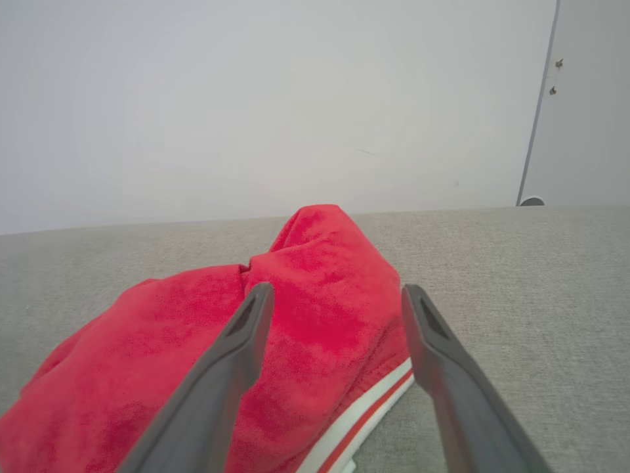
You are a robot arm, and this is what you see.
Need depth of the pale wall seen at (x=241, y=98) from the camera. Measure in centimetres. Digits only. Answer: 50.8
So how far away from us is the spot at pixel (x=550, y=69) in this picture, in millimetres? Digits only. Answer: 468
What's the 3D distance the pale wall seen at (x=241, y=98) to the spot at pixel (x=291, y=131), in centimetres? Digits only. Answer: 9.0
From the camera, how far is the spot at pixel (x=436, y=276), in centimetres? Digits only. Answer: 24.3
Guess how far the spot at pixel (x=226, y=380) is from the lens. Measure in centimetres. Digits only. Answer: 7.6
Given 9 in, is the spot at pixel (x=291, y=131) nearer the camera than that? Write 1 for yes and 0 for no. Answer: 0
